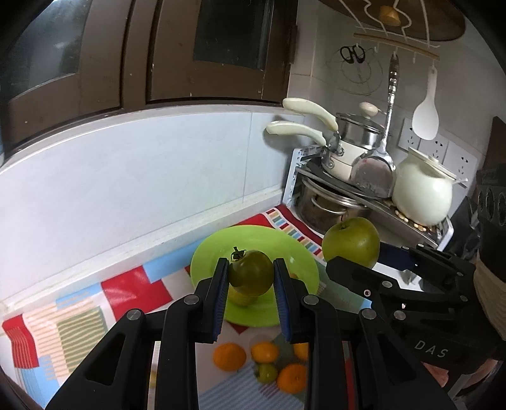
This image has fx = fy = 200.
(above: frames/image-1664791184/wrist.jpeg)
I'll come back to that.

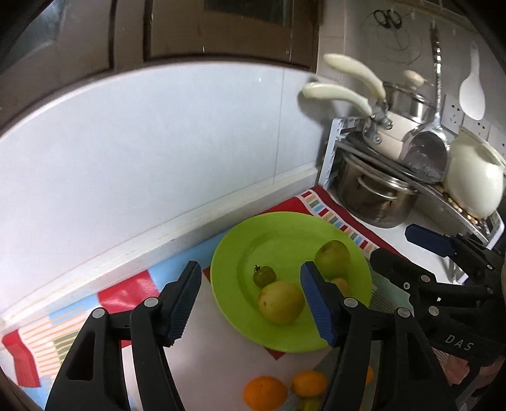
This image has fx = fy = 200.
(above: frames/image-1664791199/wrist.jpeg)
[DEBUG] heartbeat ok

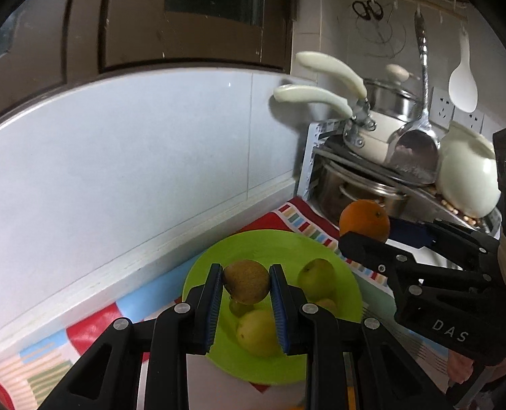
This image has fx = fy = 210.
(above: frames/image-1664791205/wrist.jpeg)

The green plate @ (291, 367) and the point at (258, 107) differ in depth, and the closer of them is the green plate @ (291, 367).
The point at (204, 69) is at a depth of 188 millimeters.
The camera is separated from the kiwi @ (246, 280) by 104 millimeters.
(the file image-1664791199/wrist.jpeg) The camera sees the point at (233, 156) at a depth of 257 millimeters.
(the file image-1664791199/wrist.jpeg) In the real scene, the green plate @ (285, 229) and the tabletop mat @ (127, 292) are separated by 253 millimeters, point to point.
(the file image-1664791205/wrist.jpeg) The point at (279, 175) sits 386 millimeters from the camera.
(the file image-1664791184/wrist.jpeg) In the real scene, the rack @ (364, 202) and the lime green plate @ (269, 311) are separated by 278 millimeters, point to point.
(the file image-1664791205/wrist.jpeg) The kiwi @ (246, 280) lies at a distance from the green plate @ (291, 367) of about 137 millimeters.
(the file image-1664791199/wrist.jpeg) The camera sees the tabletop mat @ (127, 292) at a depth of 201 millimeters.
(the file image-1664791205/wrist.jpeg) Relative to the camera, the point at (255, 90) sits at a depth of 251 millimeters.
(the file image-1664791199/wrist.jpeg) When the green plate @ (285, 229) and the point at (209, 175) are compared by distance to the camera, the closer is the point at (209, 175).
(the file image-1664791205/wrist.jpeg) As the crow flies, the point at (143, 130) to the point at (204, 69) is 96 millimeters.
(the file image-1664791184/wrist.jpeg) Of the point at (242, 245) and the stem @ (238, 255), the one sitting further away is the point at (242, 245).
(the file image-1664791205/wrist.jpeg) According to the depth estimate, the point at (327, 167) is 338 millimeters from the camera.
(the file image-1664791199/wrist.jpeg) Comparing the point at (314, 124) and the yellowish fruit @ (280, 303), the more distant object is the point at (314, 124).
